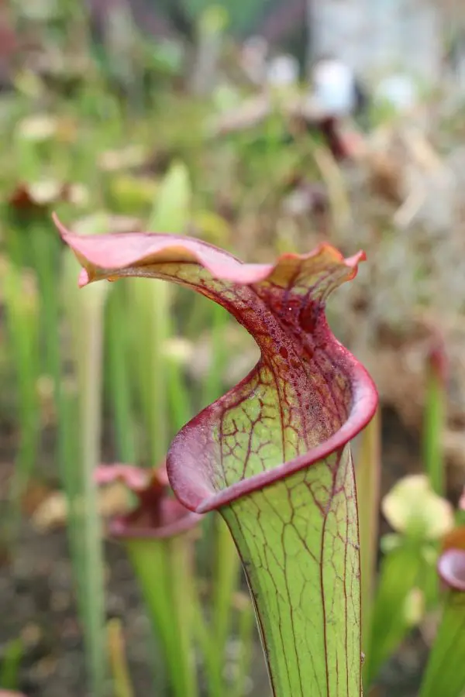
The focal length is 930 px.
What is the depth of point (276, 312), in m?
0.214
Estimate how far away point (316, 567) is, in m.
0.219
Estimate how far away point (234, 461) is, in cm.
23.3
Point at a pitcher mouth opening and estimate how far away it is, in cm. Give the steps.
Location: (215, 499)
Endpoints: (176, 494), (376, 403)
Apparent size = √((376 - 176)² + (494 - 403)²) = 220 px
True size ≈ 5.0 cm
Distance from the camera = focal length × true size / apparent size = 930 × 5.0 / 220 = 21.1 cm
